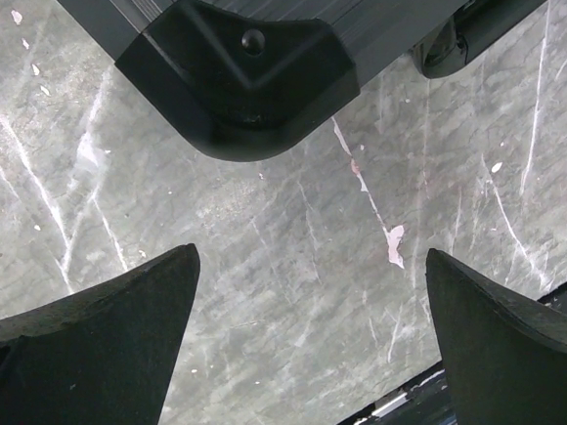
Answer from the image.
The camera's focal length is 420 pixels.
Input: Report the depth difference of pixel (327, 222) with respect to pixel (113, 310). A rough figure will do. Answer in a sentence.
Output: Pixel (327, 222) is farther from the camera than pixel (113, 310) by 16 cm.
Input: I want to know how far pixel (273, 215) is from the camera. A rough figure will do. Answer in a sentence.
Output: In camera coordinates, pixel (273, 215) has a depth of 24 cm.
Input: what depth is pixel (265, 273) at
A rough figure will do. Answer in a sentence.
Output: Seen from the camera, pixel (265, 273) lies at a depth of 26 cm.
